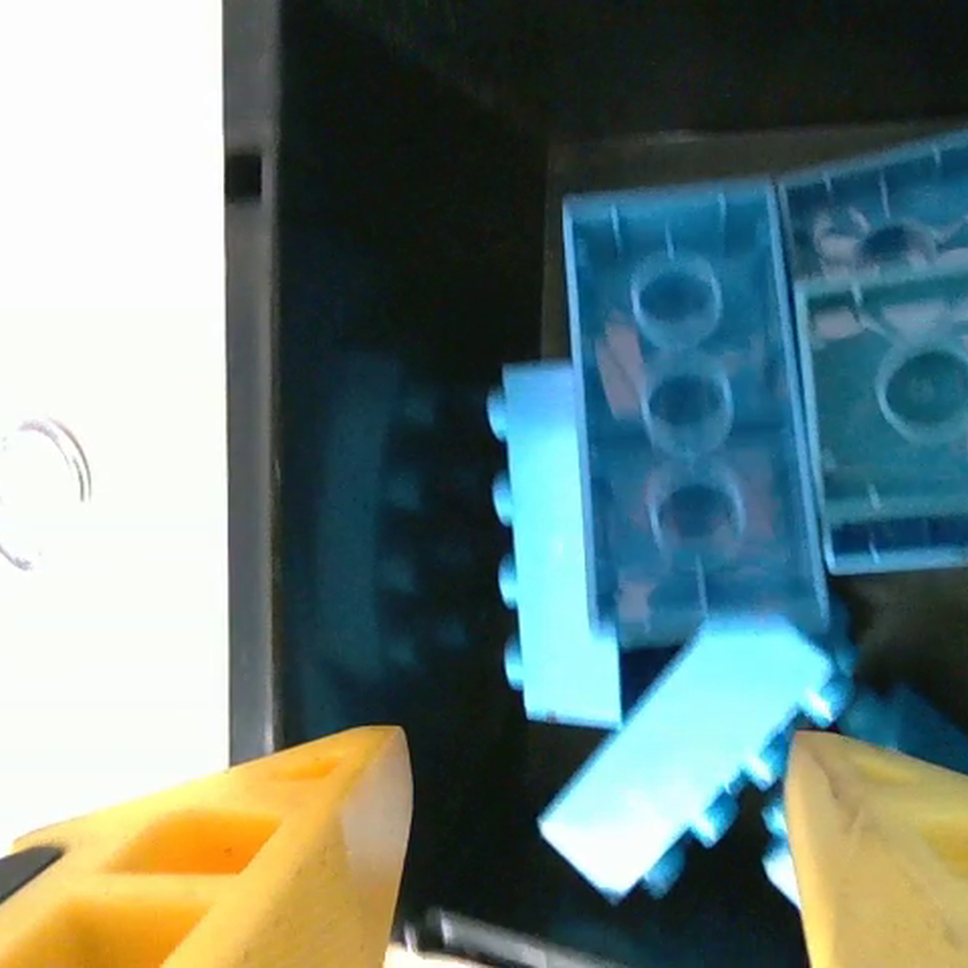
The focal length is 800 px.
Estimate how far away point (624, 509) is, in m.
0.130
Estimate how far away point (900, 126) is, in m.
0.138
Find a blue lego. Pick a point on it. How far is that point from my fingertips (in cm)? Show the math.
Where the fingertips would meet: pixel (602, 767), depth ≈ 9.4 cm
Blue lego: pixel (696, 442), depth ≈ 12.5 cm
Forward = object depth - fingertip depth = 12.5 - 9.4 = 3.1 cm
Right of the fingertips ≈ 1.5 cm
Down from the fingertips ≈ -4.0 cm
Straight-line distance = √(forward² + right² + down²) = √(3.1² + 1.5² + (-4.0)²) = 5.3 cm
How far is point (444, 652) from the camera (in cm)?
14.5
